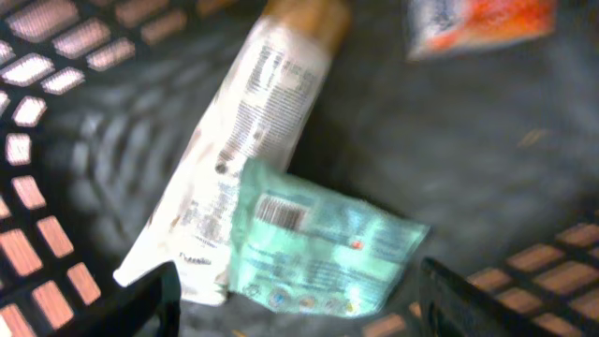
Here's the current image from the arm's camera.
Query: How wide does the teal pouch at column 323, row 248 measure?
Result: 77 mm
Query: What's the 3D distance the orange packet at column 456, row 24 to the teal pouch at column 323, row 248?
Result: 154 mm
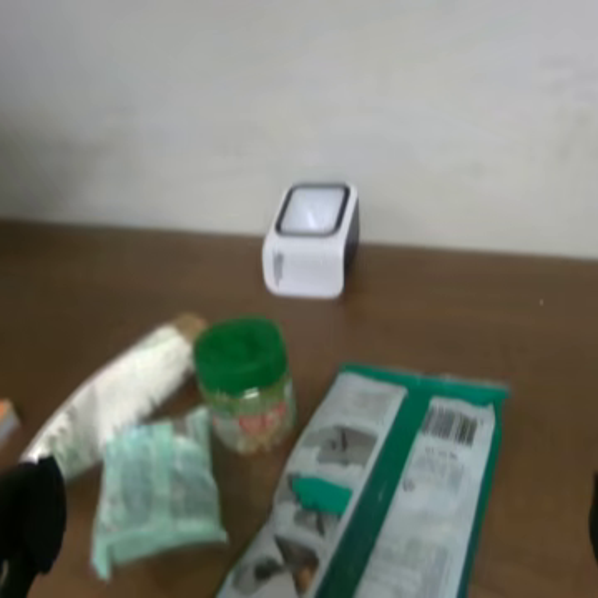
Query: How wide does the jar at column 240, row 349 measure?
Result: 62 mm
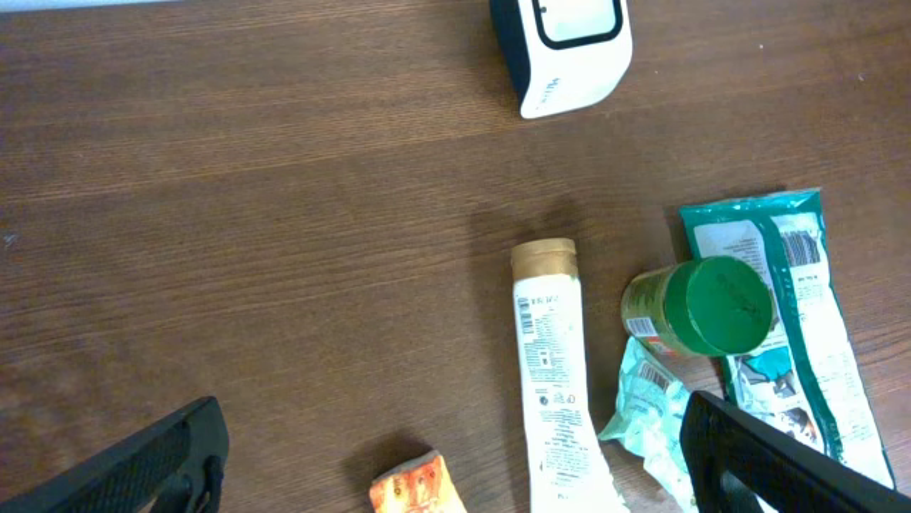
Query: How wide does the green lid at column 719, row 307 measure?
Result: 72 mm
